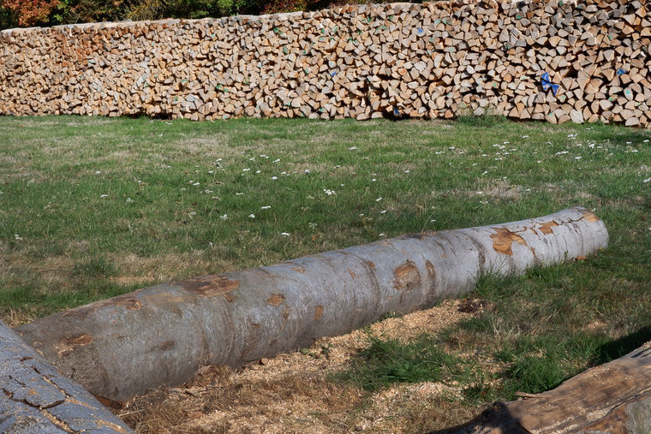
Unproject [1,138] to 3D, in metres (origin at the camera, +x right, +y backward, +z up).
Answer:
(-4.59, -11.36, 1.12)

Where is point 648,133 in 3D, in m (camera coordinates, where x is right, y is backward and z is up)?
(3.76, -9.43, 0.98)

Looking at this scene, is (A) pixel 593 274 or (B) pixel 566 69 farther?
(B) pixel 566 69

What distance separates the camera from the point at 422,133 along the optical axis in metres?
10.1

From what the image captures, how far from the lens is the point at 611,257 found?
486 centimetres

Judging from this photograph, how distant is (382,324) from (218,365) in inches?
36.3

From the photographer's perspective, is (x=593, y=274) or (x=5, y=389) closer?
(x=5, y=389)

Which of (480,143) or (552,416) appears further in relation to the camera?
(480,143)

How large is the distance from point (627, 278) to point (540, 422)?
234cm

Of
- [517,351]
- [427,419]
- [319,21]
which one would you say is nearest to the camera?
[427,419]

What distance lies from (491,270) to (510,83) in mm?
7072

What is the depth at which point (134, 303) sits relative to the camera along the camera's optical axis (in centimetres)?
331

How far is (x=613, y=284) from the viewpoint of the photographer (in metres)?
4.39

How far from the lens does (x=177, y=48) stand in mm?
13870

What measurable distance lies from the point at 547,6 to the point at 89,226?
718 cm

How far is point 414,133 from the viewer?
10.1m

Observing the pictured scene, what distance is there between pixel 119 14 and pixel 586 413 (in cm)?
1724

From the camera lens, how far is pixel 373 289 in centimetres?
389

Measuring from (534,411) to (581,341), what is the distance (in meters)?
1.30

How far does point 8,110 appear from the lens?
1604cm

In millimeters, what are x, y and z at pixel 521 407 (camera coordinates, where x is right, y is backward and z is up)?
(609, -2513, -592)

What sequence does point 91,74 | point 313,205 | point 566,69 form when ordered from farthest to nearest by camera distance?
point 91,74 > point 566,69 > point 313,205

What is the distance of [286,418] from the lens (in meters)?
3.11
